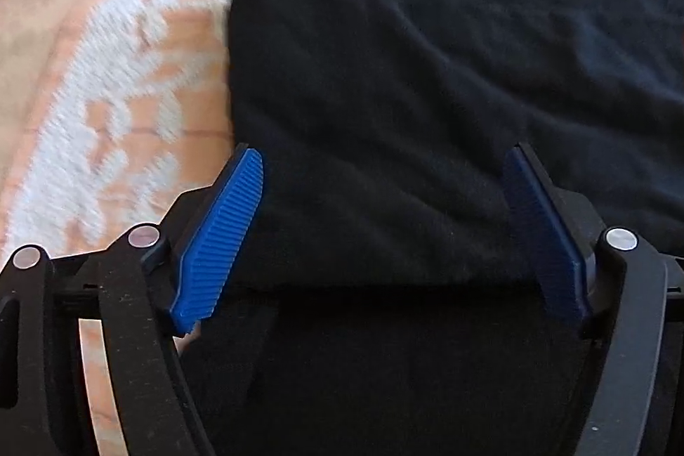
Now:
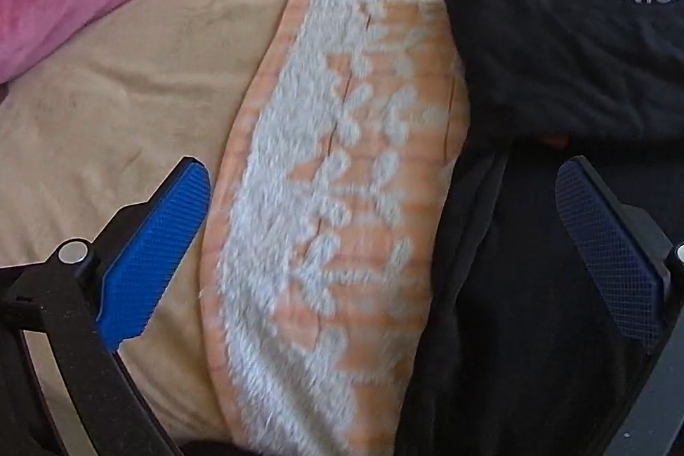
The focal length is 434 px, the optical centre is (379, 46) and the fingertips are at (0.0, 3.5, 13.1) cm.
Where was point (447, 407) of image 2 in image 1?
out of view
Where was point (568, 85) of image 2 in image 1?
[404, 162]
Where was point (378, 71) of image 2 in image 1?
[138, 127]
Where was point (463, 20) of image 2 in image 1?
[235, 45]
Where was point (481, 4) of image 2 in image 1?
[268, 13]
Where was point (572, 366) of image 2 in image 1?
out of view
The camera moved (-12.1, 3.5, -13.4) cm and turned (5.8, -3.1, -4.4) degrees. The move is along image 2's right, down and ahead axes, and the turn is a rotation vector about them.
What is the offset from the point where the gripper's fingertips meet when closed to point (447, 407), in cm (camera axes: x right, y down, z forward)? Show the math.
Match in image 1: out of view, so can't triangulate
Depth: about 16.2 cm
Right of the camera: about 3.5 cm
Down from the camera: about 18.5 cm
From the fingertips = (right, down, depth) - fingertips = (3.5, 18.5, 16.2) - (0.0, 3.5, 13.1) = (3.5, 15.0, 3.1) cm
Between the fingers? no
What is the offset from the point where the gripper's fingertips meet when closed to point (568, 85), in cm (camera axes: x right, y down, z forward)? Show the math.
Match in image 1: (404, 162)
Lens distortion: too large to triangulate
Depth: about 29.1 cm
Right of the camera: about 13.6 cm
Down from the camera: about 2.8 cm
From the fingertips = (right, down, depth) - fingertips = (13.6, 2.8, 29.1) - (0.0, 3.5, 13.1) = (13.6, -0.7, 16.0) cm
Between the fingers? no
